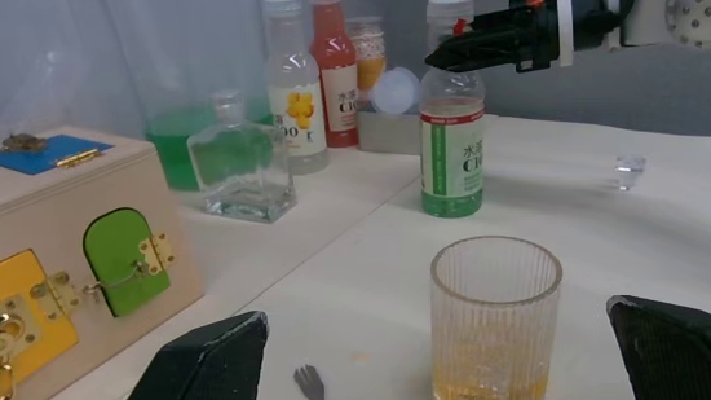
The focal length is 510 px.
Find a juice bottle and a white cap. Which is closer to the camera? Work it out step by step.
Juice bottle: pixel (332, 48), depth ~ 63.6 cm
White cap: pixel (456, 8), depth ~ 41.7 cm
Compare the depths: 41.7 < 63.6
Answer: white cap
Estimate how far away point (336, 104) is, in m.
0.657
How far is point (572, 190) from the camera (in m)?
0.542
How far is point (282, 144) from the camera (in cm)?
50.8
